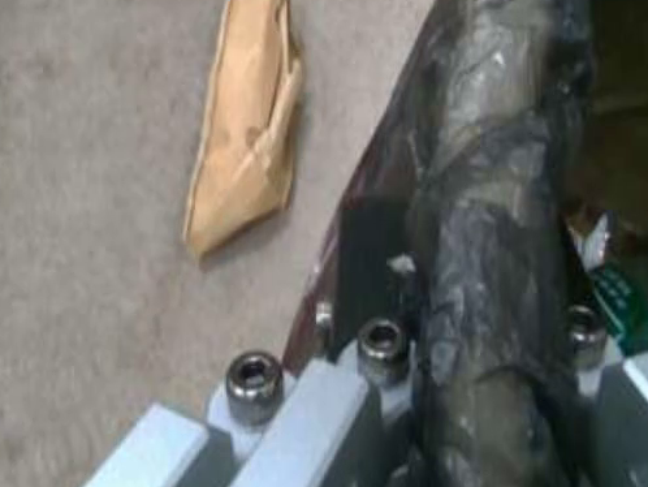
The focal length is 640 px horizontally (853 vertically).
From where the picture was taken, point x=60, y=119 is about 59.6 centimetres away.
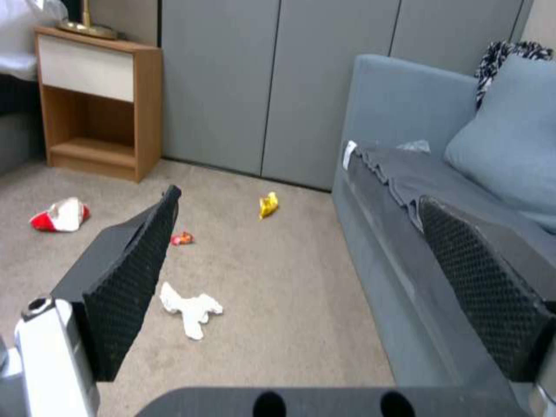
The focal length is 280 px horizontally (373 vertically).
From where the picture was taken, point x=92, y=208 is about 104.6 centimetres away.
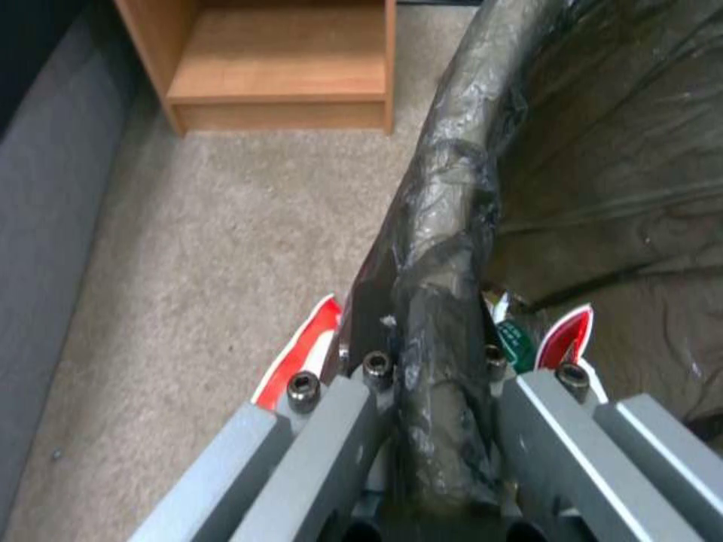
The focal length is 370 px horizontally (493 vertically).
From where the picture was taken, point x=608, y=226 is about 25.5 centimetres away.
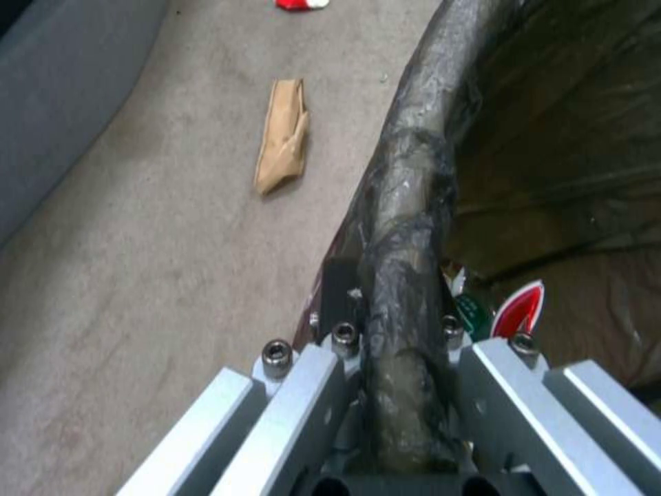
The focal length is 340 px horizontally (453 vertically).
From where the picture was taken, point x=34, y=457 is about 42.7 centimetres away.
